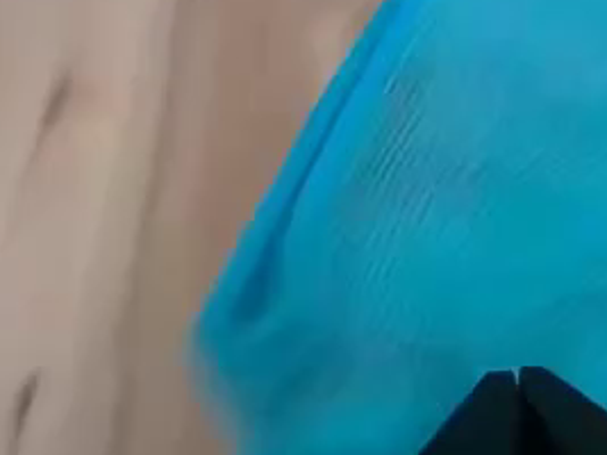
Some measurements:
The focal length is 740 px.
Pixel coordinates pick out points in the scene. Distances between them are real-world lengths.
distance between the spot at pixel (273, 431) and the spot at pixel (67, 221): 68 mm
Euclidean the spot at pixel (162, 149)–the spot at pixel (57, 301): 42 mm
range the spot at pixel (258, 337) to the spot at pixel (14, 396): 44 mm
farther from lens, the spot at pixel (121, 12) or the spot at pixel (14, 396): the spot at pixel (121, 12)
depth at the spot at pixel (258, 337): 139 mm
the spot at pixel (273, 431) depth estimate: 127 mm
